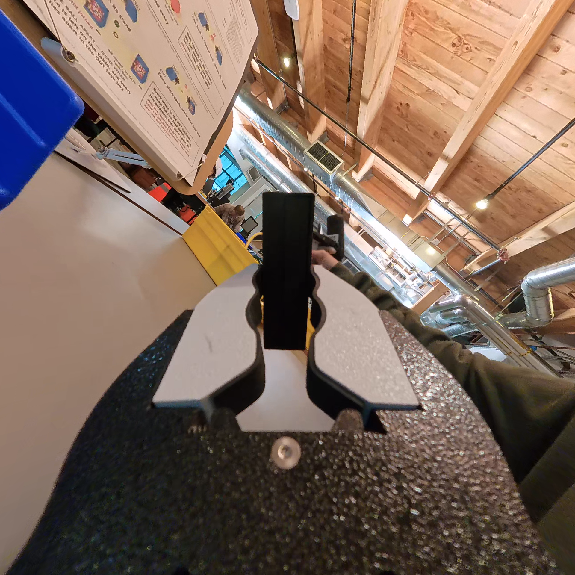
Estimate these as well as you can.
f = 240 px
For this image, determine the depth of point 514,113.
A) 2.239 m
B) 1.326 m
A)
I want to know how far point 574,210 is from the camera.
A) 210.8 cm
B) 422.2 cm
A)
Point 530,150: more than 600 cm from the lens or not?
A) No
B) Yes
A)
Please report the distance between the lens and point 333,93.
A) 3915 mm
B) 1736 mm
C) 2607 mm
A)
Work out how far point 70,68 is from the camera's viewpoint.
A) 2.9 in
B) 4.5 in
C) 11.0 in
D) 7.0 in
C)
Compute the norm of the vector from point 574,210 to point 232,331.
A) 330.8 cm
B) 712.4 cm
A)
